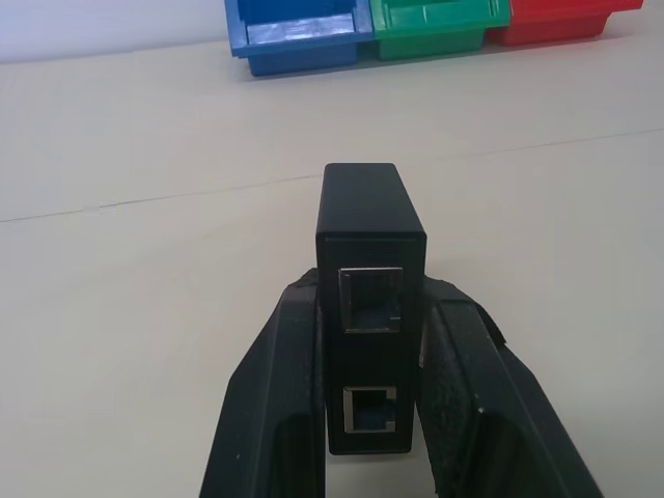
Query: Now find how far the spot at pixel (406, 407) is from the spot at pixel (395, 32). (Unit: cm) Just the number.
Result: 33.5
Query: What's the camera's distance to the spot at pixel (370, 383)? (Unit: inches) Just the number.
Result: 3.2
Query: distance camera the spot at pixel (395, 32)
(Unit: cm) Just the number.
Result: 33.9
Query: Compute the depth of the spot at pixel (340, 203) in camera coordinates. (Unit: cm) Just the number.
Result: 8.6
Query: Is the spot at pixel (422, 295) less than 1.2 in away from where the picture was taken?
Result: no
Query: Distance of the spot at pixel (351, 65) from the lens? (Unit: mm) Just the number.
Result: 379
